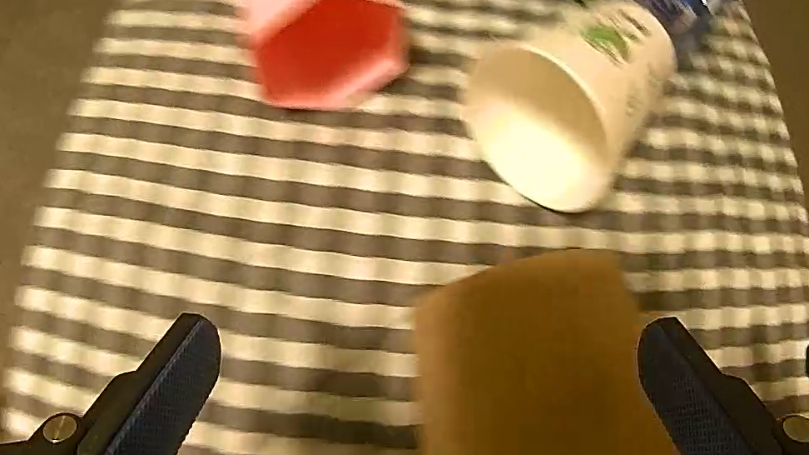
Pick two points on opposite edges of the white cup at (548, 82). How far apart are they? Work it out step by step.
Actual span ≈ 6.4 cm
Edges: (486, 48), (638, 132)
Span in pixels = √((638 − 486)² + (132 − 48)²) = 174 px
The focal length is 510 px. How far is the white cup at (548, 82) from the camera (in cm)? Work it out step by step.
Depth = focal length × actual span / span in pixels = 510 × 6.4 / 174 = 18.8 cm
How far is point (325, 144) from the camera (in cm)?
21.3
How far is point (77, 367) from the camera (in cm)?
16.0
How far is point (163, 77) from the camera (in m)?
0.217
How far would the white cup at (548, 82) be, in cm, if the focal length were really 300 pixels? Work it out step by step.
Depth = focal length × actual span / span in pixels = 300 × 6.4 / 174 = 11.0 cm
